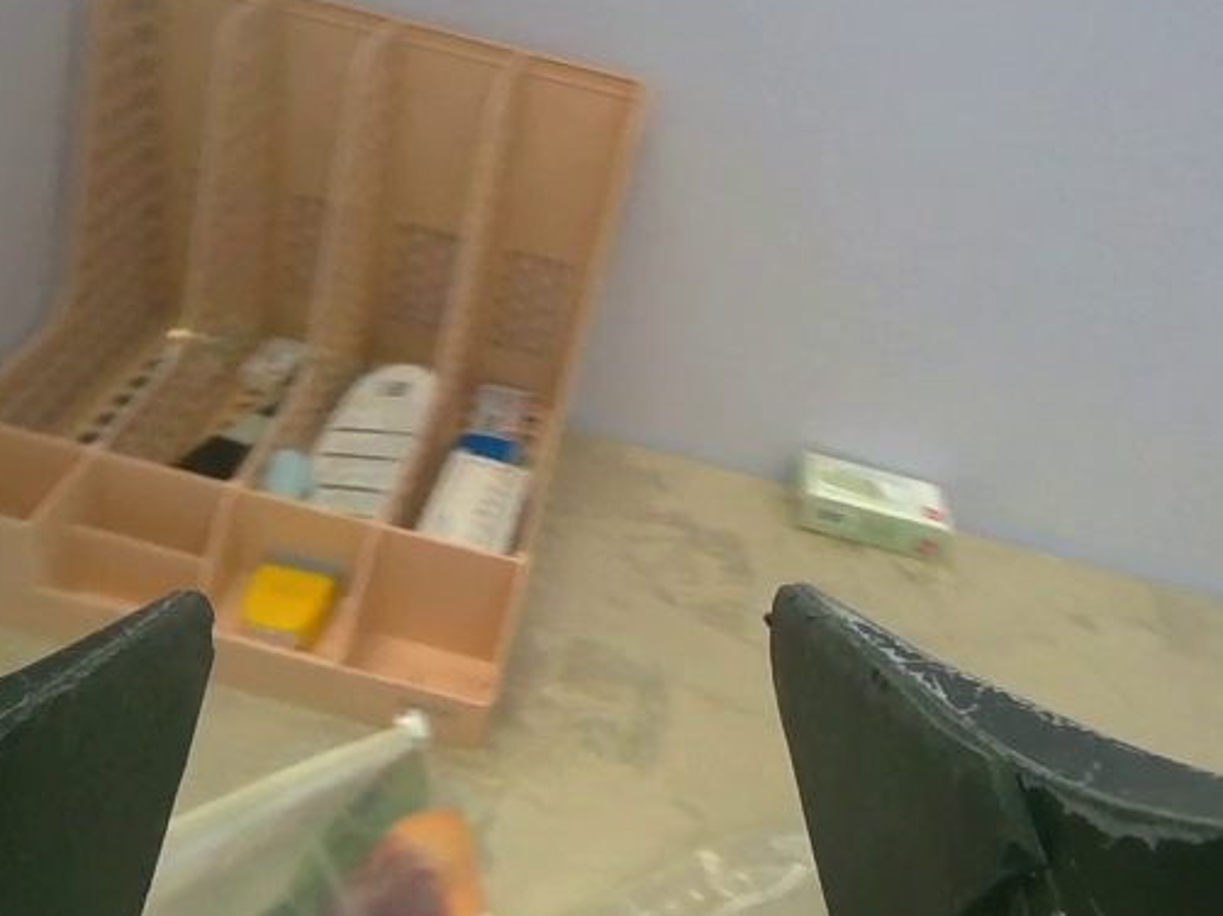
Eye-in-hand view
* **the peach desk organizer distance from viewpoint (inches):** 25.0
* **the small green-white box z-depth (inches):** 27.7
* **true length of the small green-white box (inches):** 4.6
